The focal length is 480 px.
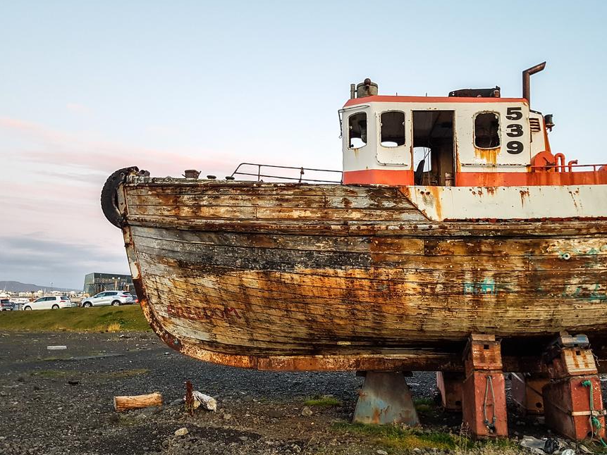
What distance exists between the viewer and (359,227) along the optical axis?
6.44 m

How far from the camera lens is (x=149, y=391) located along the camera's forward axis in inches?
398

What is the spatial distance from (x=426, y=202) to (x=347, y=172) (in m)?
1.60

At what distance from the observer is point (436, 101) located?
24.6ft

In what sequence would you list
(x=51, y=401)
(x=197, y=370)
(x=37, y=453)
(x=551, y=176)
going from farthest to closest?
(x=197, y=370)
(x=51, y=401)
(x=551, y=176)
(x=37, y=453)

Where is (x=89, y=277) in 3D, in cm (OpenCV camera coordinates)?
(-2607, 618, 5970)

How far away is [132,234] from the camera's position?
7879 millimetres

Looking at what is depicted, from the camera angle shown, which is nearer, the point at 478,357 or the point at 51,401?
the point at 478,357

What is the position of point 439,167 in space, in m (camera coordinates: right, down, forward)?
(2.35, -1.04, 8.22)

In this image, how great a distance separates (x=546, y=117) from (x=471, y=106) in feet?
6.03

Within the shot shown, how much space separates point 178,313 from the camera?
7760 millimetres

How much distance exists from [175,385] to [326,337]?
522 cm

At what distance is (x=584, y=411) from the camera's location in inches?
249

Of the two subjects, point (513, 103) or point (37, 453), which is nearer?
point (37, 453)

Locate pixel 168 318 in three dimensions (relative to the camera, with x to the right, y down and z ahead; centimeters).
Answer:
(-221, 148, 793)

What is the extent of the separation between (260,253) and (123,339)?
16596 millimetres

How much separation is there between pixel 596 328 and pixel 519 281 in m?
1.56

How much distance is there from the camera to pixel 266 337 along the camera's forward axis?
7.27 metres

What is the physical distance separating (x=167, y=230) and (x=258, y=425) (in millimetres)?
3295

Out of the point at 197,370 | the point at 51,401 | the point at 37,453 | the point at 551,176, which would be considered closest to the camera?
the point at 37,453

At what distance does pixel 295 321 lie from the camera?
6.95 metres

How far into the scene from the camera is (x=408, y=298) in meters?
6.53

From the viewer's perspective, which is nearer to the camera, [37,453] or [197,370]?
[37,453]
